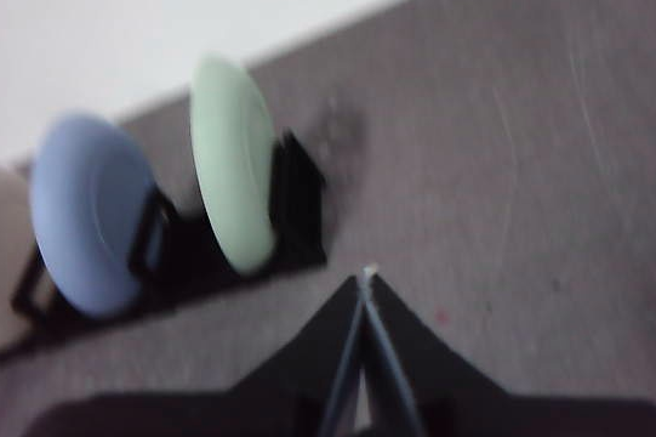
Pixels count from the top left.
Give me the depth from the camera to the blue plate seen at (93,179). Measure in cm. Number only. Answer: 47.3
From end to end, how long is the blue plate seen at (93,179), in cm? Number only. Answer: 16.8
